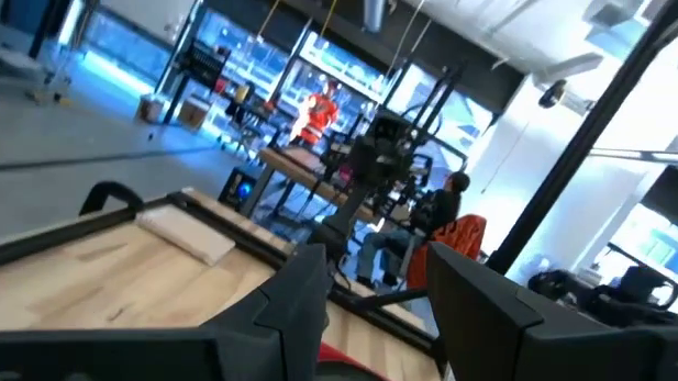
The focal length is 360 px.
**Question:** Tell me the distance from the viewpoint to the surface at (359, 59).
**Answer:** About 527.1 centimeters.

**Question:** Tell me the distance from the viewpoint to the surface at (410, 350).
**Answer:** About 82.2 centimeters.

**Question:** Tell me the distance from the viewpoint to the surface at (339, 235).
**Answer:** About 81.2 centimeters.

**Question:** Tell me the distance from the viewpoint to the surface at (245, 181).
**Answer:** About 295.5 centimeters.

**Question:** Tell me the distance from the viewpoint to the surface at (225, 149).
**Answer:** About 548.5 centimeters.

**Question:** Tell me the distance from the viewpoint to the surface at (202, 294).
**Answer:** About 61.2 centimeters.

